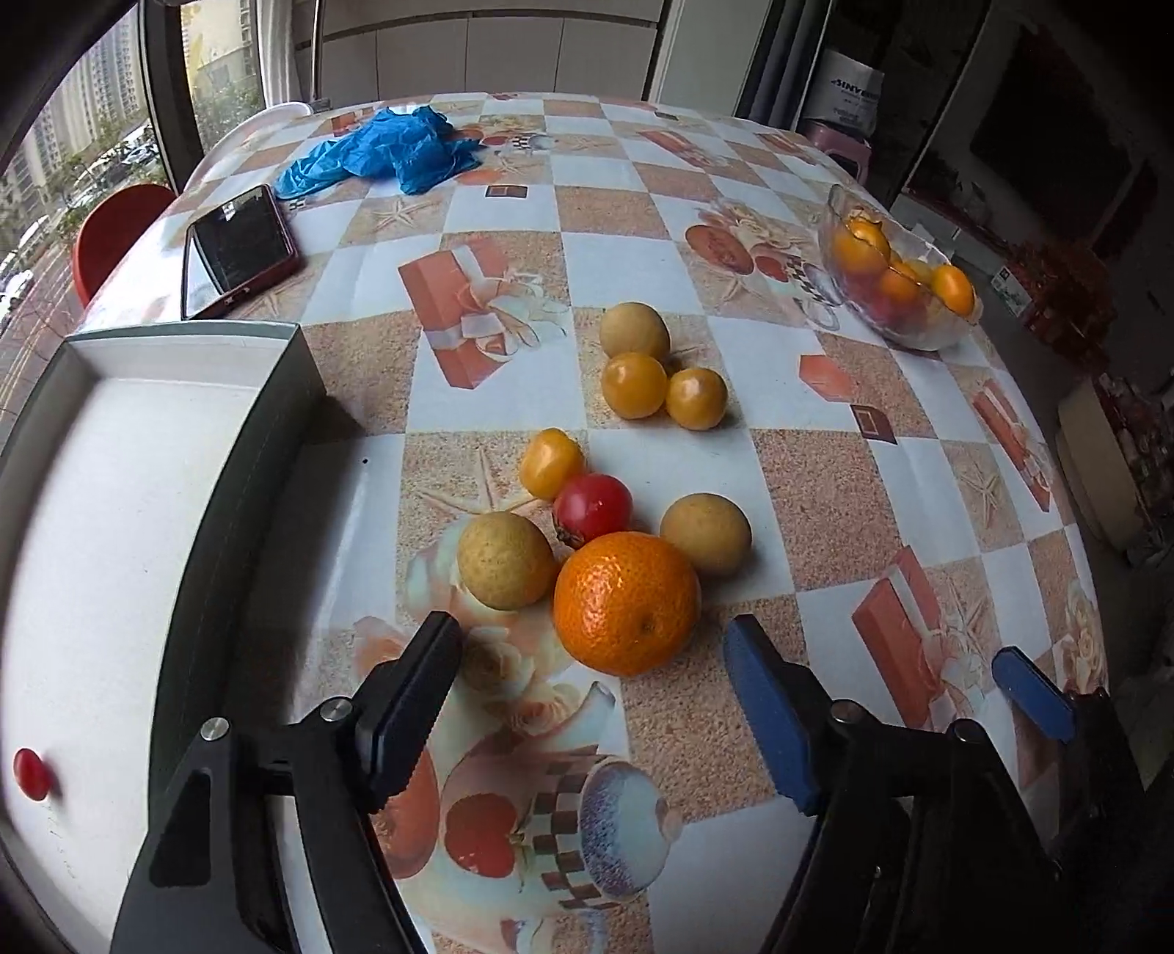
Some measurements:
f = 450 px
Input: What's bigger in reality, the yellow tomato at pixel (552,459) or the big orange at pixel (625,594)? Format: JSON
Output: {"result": "big orange"}
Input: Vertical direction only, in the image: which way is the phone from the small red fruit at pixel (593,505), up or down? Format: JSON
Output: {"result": "up"}
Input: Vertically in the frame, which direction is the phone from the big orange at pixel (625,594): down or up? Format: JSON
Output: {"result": "up"}
